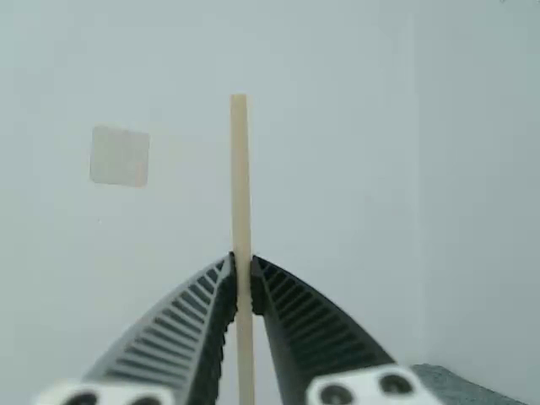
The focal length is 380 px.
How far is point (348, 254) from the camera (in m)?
0.603
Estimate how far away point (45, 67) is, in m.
0.393
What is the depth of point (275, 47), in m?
0.537
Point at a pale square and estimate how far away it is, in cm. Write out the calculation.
Position in the image: (119, 155)
Edge pixels: (117, 185), (122, 128)
Span in pixels = √((122 - 117)² + (185 - 128)²) = 57 px
Physical span ≈ 6.3 cm
Distance from the camera = focal length · physical span / span in pixels = 380 · 6.3 / 57 = 42.0 cm
